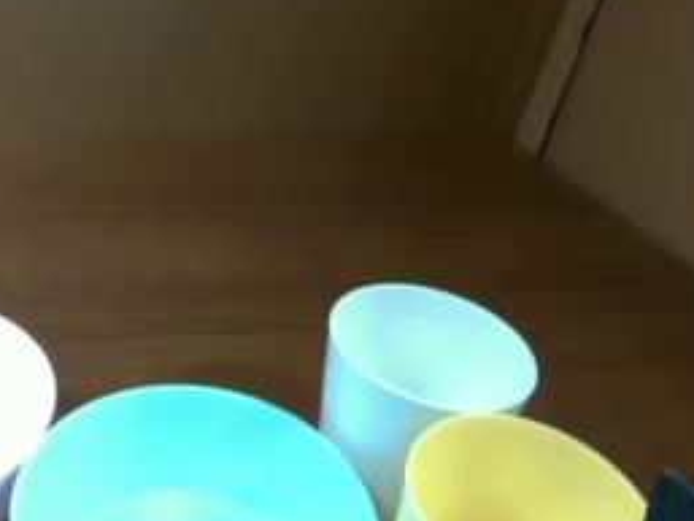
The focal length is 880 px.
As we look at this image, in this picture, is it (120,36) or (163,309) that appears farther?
(120,36)

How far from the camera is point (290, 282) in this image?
51.6 cm

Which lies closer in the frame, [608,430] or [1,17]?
[608,430]

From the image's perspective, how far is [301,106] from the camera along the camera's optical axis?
0.70 m

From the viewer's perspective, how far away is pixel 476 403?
359 millimetres

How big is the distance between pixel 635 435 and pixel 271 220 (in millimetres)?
250

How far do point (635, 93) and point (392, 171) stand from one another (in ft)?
0.64

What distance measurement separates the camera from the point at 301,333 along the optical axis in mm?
472

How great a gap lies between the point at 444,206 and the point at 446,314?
0.30 metres

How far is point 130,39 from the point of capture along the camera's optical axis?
606mm

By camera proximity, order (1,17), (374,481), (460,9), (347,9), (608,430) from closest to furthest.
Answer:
1. (374,481)
2. (608,430)
3. (1,17)
4. (347,9)
5. (460,9)

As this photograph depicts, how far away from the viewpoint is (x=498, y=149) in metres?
0.78

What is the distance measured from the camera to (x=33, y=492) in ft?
0.94

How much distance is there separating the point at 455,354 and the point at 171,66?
36.5cm

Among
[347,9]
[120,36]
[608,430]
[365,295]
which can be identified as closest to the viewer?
[365,295]

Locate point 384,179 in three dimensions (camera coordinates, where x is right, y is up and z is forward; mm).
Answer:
(27, 62, 670)

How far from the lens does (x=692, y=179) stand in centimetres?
65.5

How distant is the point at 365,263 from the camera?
1.822ft

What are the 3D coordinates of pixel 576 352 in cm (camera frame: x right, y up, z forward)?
(12.8, -5.1, 51.9)

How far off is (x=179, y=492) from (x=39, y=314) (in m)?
0.14

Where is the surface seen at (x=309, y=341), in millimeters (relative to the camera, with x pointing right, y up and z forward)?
(-21, -42, 469)

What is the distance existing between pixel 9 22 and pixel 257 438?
1.221 feet

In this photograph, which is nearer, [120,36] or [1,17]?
[1,17]
